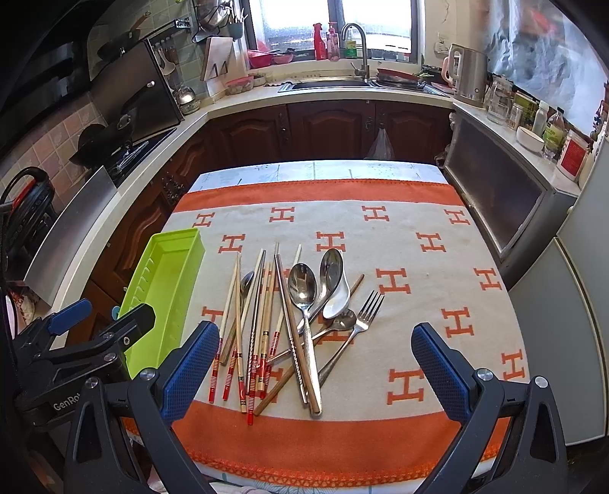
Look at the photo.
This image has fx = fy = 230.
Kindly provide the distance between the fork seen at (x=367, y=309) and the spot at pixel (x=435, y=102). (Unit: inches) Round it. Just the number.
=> 38
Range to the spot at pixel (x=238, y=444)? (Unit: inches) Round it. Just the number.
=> 8
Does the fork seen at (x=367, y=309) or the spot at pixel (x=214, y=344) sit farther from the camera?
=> fork seen at (x=367, y=309)
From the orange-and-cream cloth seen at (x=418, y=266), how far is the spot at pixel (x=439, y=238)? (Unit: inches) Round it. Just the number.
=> 3
